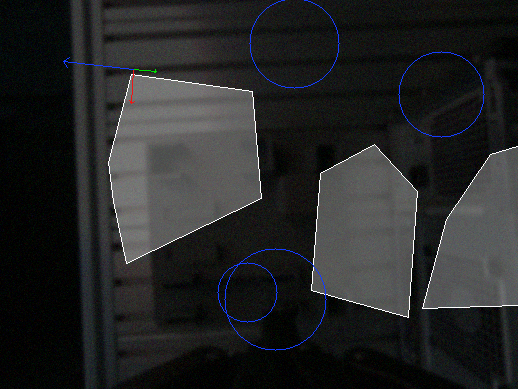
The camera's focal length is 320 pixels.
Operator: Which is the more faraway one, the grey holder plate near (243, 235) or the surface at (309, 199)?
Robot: grey holder plate near (243, 235)
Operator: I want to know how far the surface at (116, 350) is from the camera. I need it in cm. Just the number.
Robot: 35.5
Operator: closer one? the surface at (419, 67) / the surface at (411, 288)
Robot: surface at (411, 288)
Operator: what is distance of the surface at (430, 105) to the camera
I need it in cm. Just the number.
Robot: 28.9
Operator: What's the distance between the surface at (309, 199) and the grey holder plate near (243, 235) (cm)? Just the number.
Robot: 15.1
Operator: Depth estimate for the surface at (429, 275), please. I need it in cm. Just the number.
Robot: 28.6
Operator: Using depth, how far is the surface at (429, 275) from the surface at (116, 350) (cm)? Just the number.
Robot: 33.5
